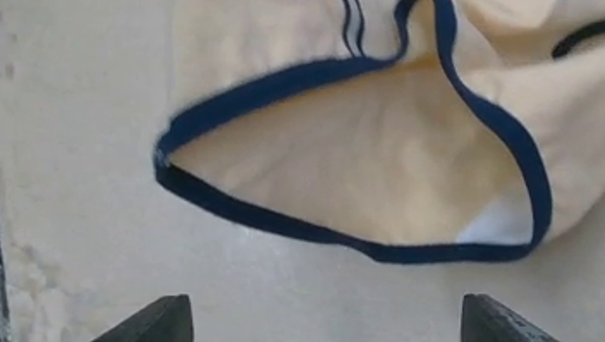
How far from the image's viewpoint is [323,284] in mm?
318

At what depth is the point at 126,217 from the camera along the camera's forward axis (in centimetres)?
36.1

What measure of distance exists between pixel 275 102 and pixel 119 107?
20.2 cm

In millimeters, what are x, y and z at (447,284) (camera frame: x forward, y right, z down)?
(300, 59, 45)

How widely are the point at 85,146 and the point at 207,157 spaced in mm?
205

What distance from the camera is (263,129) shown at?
0.660 ft

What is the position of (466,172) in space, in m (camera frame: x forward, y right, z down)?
(0.257, 0.057, 0.000)

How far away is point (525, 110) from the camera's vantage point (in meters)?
0.234

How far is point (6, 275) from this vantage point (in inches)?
14.84

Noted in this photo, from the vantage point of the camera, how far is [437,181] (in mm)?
258

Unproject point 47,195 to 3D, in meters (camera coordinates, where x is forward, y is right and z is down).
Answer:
(0.379, -0.127, 0.012)

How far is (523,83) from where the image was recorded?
239mm

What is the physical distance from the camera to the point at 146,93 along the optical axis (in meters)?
0.372

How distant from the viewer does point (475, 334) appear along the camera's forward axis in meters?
0.128
